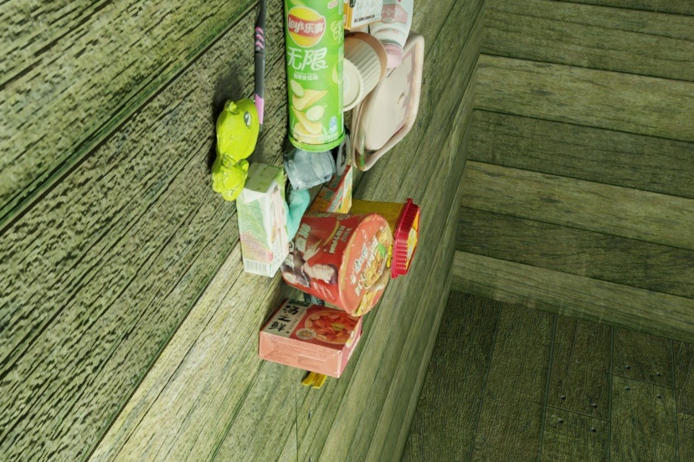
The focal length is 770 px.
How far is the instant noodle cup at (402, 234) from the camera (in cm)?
132.4
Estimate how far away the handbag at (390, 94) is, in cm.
119.9
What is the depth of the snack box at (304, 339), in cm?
103.9
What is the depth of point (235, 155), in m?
0.75
